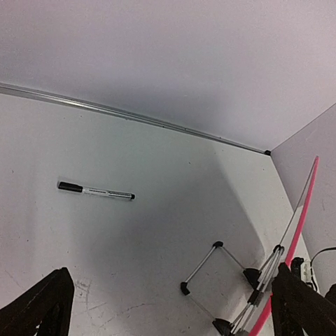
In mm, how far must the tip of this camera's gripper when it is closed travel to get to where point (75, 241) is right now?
298

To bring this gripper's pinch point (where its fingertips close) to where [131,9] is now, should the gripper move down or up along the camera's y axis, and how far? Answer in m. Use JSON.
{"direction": "up", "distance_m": 0.329}

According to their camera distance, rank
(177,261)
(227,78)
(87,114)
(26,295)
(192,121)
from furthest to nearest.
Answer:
(192,121), (227,78), (87,114), (177,261), (26,295)

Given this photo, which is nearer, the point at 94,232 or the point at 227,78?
the point at 94,232

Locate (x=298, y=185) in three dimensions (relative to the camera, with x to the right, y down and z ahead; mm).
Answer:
(504, 68, 827)

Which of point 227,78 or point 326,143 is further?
point 326,143

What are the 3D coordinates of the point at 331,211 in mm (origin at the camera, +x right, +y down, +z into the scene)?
(579, 156, 700)

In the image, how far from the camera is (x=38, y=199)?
1.127 ft

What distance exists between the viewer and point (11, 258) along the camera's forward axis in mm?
274

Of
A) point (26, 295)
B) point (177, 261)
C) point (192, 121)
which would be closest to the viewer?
point (26, 295)

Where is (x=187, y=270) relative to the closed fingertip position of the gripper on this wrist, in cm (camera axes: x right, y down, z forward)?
(3.4, 14.7, 33.5)

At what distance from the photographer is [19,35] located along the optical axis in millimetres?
335

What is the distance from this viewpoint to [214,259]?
18.94 inches

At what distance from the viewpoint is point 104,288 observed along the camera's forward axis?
1.084ft

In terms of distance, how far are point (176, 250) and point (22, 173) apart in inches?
12.27

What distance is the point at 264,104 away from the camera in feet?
2.185

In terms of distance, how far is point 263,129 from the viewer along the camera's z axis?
79.0cm

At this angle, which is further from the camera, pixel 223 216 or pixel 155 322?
pixel 223 216

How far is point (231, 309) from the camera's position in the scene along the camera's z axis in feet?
1.416

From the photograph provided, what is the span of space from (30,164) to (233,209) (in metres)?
0.486

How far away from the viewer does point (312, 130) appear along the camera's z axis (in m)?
0.798

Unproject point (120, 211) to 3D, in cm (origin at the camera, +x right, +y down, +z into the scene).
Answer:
(-8.5, 7.8, 42.0)

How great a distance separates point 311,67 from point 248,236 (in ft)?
1.648

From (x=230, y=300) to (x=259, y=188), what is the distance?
39.9 centimetres

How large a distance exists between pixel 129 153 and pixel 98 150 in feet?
0.233

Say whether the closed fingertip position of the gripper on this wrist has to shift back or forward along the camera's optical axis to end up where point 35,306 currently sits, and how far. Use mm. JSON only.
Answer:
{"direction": "back", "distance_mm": 28}

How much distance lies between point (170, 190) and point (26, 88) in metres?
0.391
